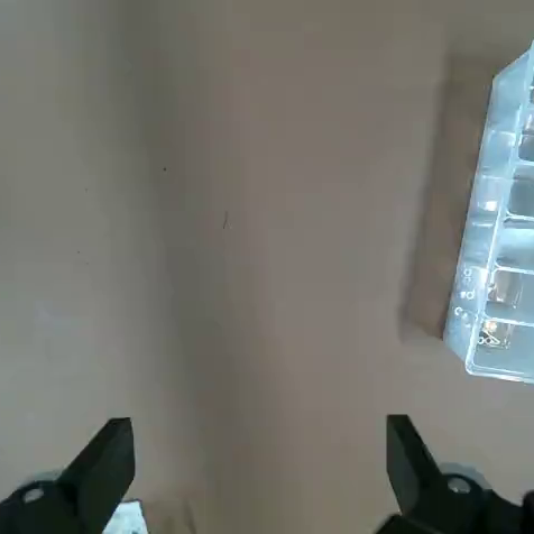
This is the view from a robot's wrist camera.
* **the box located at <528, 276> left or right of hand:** right
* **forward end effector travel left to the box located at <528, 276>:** 0.346 m
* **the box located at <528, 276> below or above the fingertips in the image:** above
